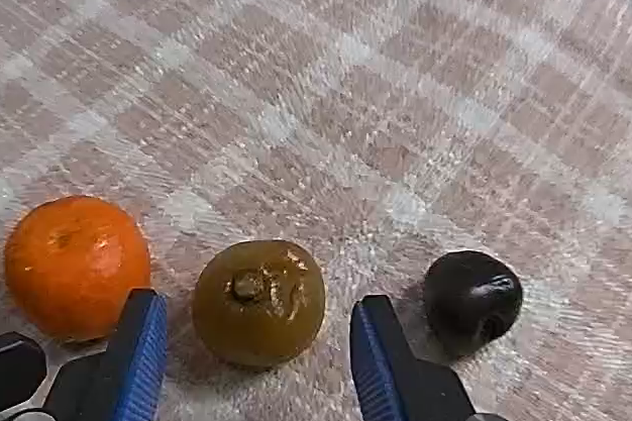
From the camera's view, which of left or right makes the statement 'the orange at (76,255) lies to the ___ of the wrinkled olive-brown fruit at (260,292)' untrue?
right
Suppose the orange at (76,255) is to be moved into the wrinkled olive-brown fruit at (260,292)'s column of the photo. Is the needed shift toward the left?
no
